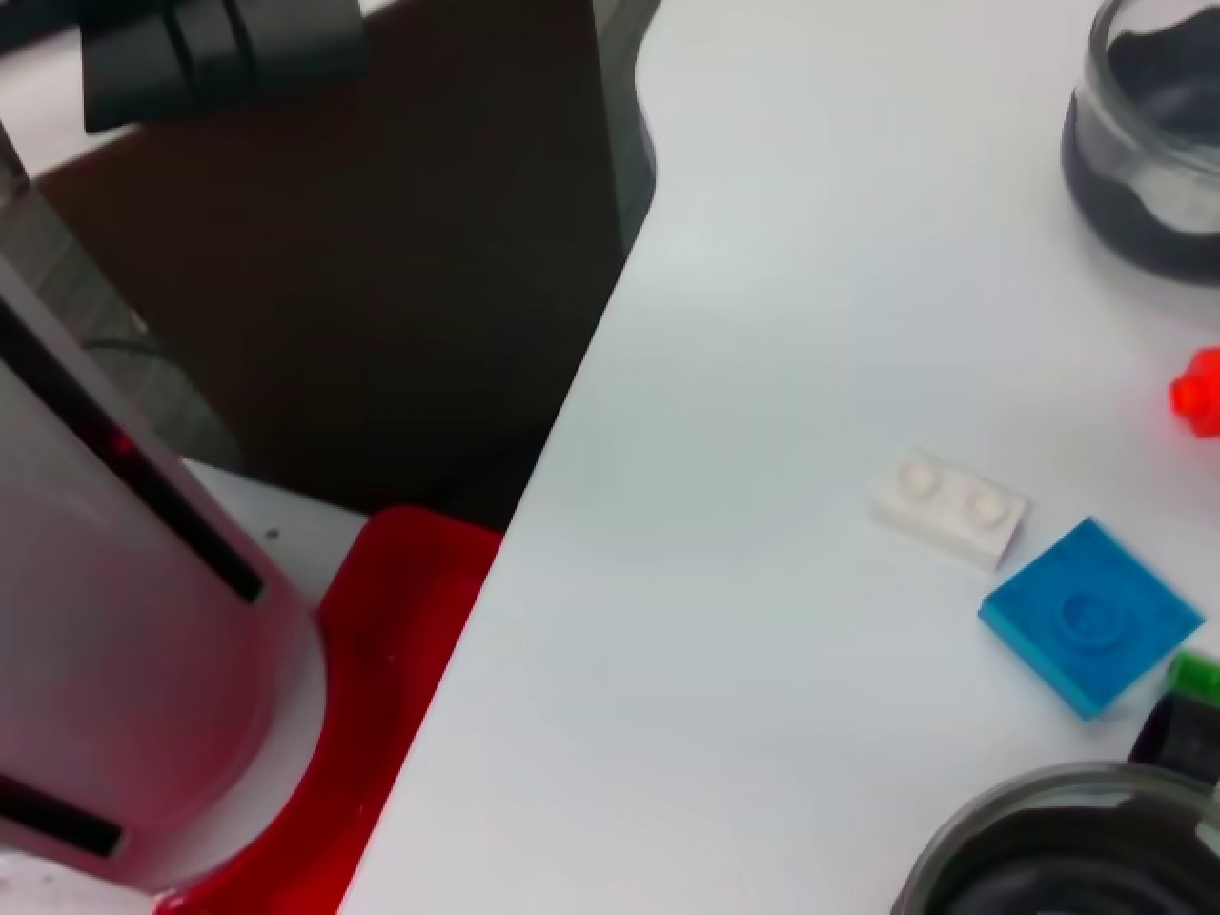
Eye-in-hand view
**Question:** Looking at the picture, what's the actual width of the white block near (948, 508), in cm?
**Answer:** 2.0 centimeters

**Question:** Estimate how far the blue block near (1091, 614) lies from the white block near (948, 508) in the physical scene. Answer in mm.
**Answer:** 39 millimeters

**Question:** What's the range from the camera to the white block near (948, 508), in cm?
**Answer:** 27.2 centimeters

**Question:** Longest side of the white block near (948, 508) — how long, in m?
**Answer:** 0.032 meters

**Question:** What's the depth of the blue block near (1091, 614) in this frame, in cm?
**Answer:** 25.3 centimeters

